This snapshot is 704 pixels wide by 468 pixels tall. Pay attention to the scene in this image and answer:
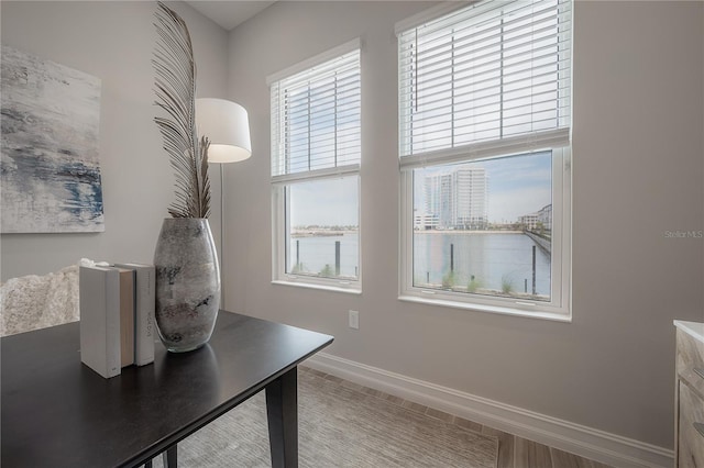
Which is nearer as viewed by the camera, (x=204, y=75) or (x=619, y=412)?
(x=619, y=412)

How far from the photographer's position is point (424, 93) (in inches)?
70.7

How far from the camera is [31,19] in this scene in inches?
64.3

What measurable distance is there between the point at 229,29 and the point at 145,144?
1.44 meters

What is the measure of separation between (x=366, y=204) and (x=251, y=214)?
117cm

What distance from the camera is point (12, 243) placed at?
1.57 m

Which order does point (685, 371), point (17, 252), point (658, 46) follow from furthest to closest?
point (17, 252)
point (658, 46)
point (685, 371)

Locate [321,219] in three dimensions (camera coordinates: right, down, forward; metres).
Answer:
(-0.24, -0.12, 2.30)

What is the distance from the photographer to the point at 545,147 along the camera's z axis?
1443 millimetres

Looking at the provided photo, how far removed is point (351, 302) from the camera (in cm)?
203

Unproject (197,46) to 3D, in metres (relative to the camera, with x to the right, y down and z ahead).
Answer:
(-1.34, -1.62, 2.50)

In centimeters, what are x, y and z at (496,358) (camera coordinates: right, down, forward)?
(77, 67, 154)

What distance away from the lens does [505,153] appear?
60.7 inches

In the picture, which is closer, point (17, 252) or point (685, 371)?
point (685, 371)

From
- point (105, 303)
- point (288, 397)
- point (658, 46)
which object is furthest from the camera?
point (658, 46)

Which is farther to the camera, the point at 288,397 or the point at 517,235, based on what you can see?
the point at 517,235

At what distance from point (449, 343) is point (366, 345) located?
562mm

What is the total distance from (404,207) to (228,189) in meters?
1.75

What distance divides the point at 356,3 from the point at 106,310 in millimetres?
2242

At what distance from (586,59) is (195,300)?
188 cm

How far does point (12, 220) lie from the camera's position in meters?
1.54

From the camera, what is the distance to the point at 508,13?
153 cm

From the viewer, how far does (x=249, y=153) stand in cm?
197
